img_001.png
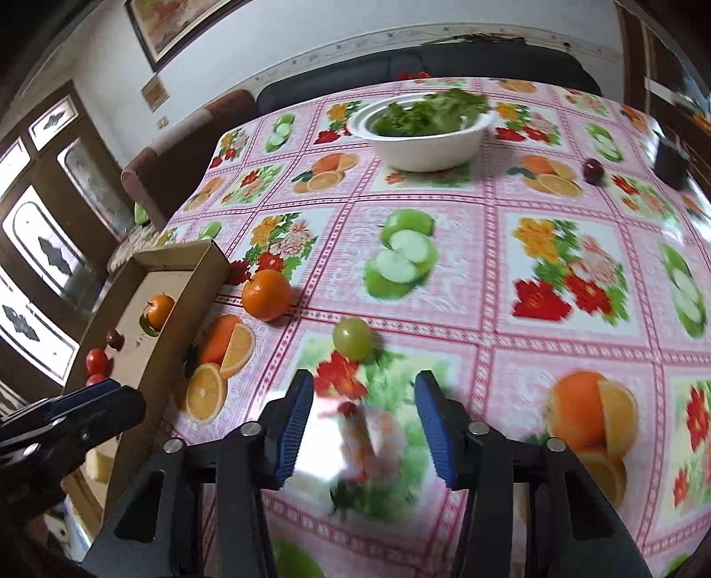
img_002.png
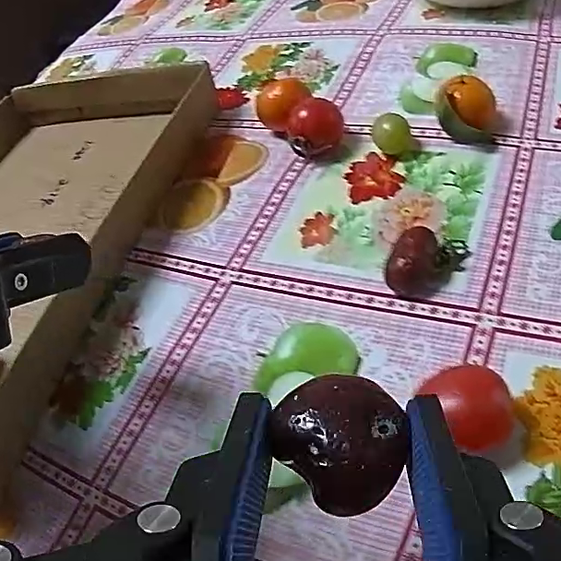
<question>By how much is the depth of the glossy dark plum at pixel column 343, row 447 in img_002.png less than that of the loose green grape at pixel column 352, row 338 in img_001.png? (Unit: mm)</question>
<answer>36 mm.</answer>
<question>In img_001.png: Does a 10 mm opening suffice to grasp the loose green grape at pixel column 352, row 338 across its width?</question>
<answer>No.</answer>
